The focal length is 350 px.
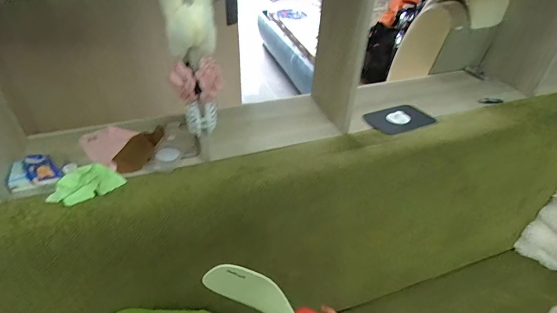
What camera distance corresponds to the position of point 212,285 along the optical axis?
530 mm

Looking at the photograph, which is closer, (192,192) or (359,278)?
(192,192)

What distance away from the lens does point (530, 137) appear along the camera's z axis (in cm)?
100.3

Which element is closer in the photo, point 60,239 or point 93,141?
point 60,239

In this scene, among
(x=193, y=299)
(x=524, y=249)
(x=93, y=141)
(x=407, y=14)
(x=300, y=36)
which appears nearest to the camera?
(x=193, y=299)

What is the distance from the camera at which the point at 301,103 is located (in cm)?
104.5

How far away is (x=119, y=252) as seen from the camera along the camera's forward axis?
671 millimetres

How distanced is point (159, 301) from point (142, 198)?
0.233m

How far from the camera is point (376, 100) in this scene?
1.170 m

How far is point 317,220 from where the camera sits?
2.671 feet

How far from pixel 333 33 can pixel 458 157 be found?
453 mm

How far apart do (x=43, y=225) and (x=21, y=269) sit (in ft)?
0.275

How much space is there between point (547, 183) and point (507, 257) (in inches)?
10.34

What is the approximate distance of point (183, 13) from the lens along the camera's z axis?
58.7 cm

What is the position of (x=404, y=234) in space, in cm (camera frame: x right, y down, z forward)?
(34.7, 21.7, 96.9)

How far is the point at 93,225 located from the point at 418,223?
2.627 feet

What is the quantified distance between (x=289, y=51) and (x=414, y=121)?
71.61 inches

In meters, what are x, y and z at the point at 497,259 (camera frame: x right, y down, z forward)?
(0.687, 0.321, 1.099)

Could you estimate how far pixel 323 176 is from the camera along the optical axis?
0.791m

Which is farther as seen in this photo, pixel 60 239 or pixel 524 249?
pixel 524 249

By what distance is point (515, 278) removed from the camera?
102.6cm

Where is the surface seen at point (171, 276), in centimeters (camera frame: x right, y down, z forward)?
(-22.4, 25.2, 73.5)

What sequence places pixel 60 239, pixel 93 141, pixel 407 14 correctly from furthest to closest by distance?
pixel 407 14 > pixel 93 141 > pixel 60 239
